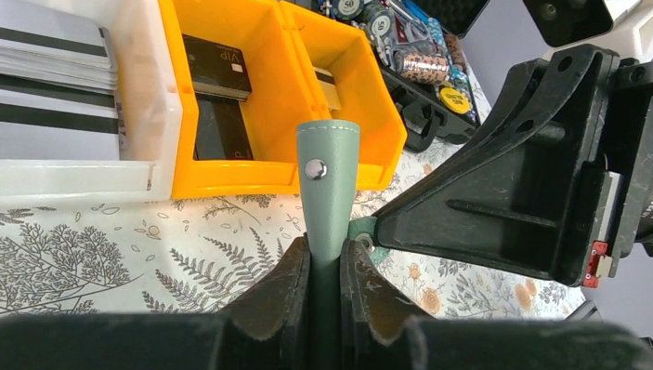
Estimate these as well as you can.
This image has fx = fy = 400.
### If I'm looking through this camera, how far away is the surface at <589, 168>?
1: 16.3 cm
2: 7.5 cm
1

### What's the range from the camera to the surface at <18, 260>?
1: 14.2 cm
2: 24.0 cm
2

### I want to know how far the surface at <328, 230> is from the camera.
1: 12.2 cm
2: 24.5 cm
1

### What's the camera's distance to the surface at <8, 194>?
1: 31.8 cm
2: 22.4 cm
2

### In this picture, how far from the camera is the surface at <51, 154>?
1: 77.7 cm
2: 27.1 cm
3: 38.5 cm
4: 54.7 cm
2

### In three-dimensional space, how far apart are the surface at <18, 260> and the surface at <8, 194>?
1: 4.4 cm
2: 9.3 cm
1

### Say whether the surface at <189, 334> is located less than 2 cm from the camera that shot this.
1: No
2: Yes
1

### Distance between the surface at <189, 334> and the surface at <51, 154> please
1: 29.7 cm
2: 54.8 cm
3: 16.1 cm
1

